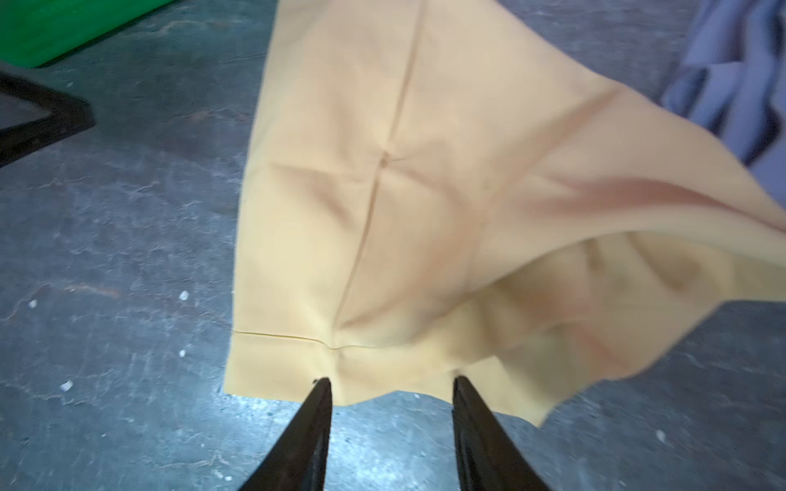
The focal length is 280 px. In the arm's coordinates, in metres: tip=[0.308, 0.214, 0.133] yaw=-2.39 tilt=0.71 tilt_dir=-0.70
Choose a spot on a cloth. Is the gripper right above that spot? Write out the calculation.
Cloth: pixel (410, 154)
Going straight down, the gripper lands at: (403, 358)
Gap right in the image ≈ 0.006 m
Gap up in the image ≈ 0.131 m
Image right, in the arm's axes = (cos(yaw), sin(yaw)) = (cos(-2.39), sin(-2.39)) = (-0.731, -0.683)
Image up, in the arm's axes = (-sin(yaw), cos(yaw)) = (0.683, -0.731)
Move = gap right · image right + gap up · image up = 0.006 · (-0.731, -0.683) + 0.131 · (0.683, -0.731) = (0.085, -0.100) m
New position = tip + move = (0.308, 0.214) + (0.085, -0.100) = (0.393, 0.114) m
Length of the move = √(0.085² + (-0.100)²) = 0.131 m
Lined up (within 0.02 m)? 0.131 ≥ 0.02, so no
